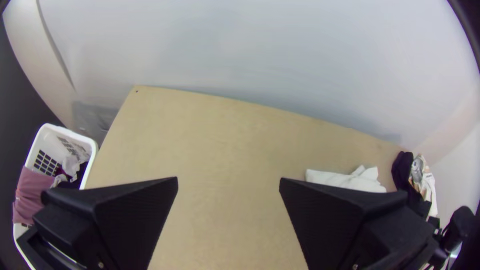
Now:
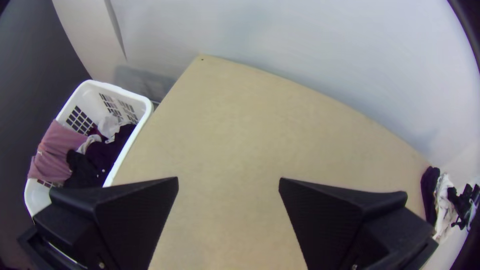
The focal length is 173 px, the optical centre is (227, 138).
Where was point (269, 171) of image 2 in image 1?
[202, 198]
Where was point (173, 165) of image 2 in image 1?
hidden
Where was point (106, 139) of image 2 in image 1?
[71, 177]
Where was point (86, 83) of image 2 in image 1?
[44, 127]
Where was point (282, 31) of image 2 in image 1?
[204, 49]
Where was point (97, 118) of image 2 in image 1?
[60, 158]
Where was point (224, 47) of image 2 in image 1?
[155, 75]
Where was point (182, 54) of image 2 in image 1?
[121, 87]
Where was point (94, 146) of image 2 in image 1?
[61, 186]
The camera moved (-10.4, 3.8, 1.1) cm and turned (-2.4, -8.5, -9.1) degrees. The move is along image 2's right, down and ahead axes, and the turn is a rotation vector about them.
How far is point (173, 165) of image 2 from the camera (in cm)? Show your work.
In image 1: hidden, so can't triangulate
Estimated depth ≈ 34.1 cm
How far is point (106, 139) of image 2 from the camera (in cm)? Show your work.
In image 1: (71, 177)
Lens distortion: too large to triangulate
Estimated depth ≈ 55.6 cm
